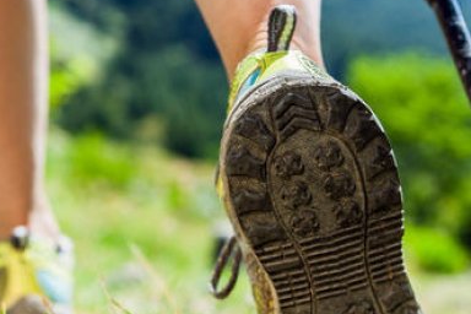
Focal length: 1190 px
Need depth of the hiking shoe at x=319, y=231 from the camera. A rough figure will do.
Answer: around 75 centimeters
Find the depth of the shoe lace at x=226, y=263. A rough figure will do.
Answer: around 87 centimeters
